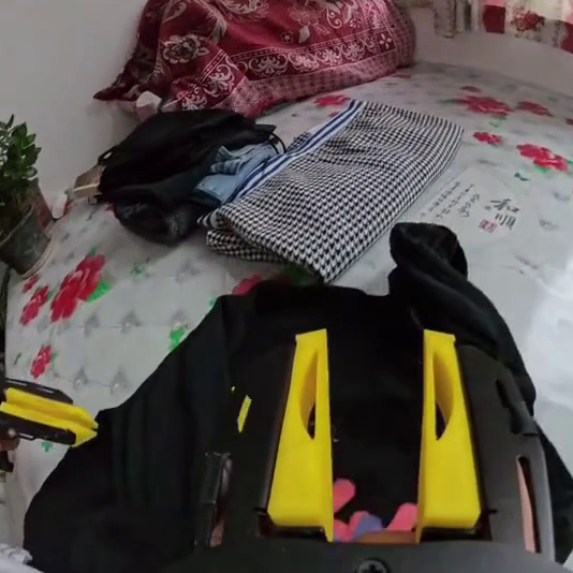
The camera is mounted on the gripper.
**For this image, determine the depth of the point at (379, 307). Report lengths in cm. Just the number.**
38.1

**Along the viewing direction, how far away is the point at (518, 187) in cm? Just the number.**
51.4

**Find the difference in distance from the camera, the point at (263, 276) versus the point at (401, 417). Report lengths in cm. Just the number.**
22.2

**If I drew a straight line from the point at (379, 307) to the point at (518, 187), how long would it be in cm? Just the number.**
47.1

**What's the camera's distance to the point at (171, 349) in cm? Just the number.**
47.3

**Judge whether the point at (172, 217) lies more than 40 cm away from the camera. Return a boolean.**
true

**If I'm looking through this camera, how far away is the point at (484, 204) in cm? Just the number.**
50.1

